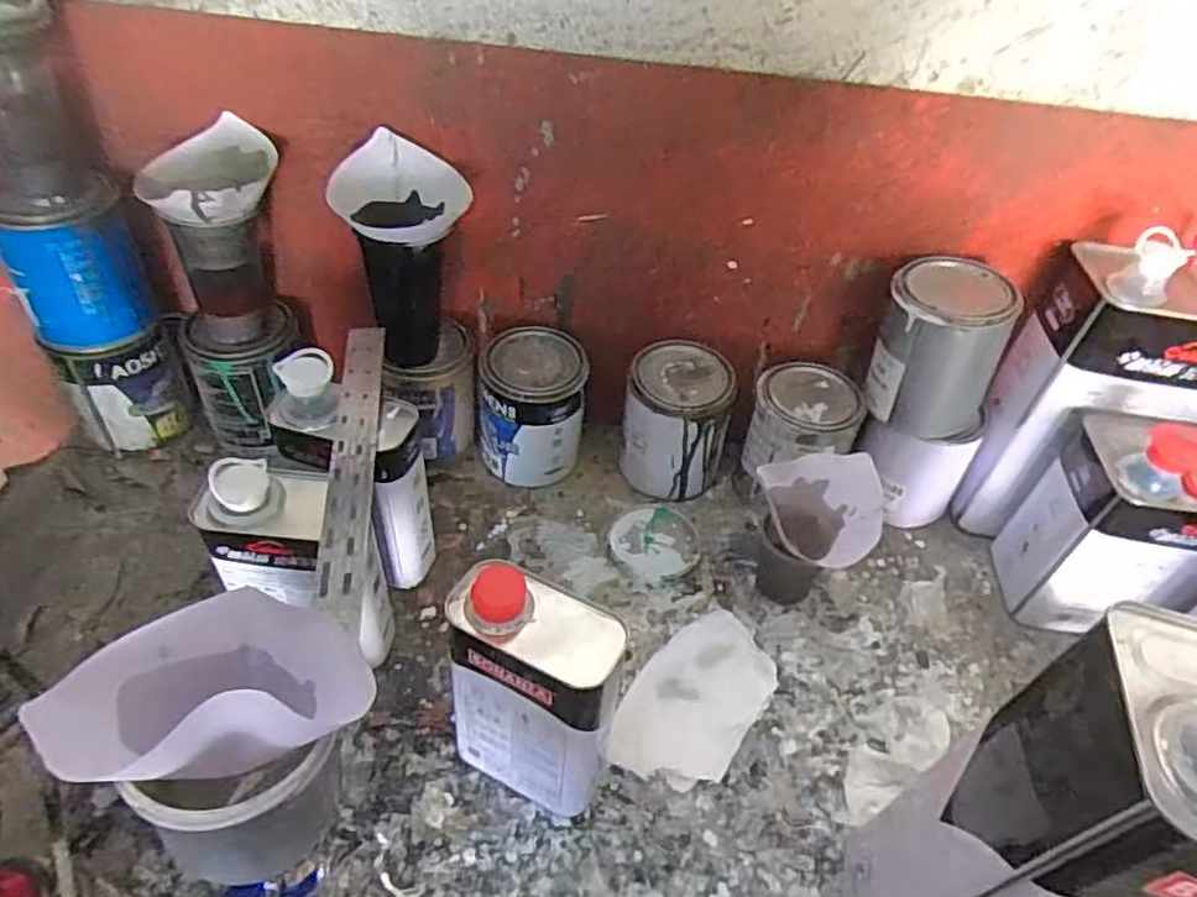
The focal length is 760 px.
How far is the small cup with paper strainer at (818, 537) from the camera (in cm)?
71.4
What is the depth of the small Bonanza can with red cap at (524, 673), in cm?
53.2
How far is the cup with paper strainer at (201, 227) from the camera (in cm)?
68.3
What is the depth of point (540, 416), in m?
0.74
